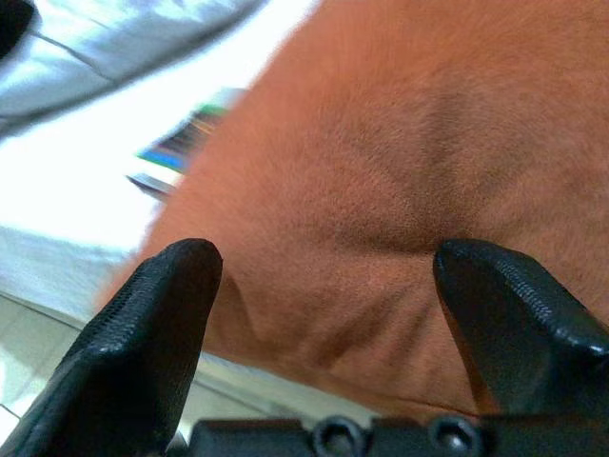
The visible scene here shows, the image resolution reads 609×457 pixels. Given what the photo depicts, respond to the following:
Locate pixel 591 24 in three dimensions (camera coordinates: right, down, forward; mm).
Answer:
(74, -52, 99)

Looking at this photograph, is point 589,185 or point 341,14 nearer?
point 589,185

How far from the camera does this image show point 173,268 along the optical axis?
0.253 ft

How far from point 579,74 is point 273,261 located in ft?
0.30

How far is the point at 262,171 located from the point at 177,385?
0.07 metres

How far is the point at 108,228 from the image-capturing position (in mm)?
313

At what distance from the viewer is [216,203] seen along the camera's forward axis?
0.400 ft

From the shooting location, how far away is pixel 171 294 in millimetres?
72

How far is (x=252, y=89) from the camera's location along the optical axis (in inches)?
5.80

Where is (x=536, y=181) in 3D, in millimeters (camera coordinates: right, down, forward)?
(57, -11, 95)

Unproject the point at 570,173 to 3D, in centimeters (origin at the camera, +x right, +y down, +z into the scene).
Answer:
(6.4, -1.2, 9.2)

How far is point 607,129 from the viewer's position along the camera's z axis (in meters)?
0.09

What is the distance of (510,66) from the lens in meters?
0.10

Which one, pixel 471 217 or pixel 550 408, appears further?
pixel 471 217

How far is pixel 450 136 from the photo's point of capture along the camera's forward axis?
3.94 inches

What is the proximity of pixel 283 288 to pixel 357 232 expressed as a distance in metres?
0.03

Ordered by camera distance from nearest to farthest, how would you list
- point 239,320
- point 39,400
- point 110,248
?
point 39,400 → point 239,320 → point 110,248

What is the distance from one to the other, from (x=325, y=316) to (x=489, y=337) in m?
0.04

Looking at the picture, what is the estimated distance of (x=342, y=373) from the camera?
0.11 metres

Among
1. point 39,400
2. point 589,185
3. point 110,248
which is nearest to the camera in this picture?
point 39,400

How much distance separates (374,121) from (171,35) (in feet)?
1.50

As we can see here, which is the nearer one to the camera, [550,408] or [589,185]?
[550,408]

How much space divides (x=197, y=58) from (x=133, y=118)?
0.13 metres
